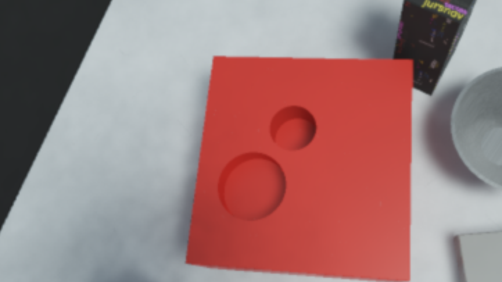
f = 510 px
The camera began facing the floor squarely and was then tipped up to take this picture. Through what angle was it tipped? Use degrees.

20°

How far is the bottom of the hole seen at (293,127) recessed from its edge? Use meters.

0.028 m

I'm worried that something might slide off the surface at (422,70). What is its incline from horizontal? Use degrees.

90°

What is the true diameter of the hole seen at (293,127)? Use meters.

0.033 m

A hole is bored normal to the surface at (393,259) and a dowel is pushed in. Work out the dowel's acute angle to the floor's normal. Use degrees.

0°

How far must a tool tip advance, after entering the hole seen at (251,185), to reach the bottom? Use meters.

0.019 m

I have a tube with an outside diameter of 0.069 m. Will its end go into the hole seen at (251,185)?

No

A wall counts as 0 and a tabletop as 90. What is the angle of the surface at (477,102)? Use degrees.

32°

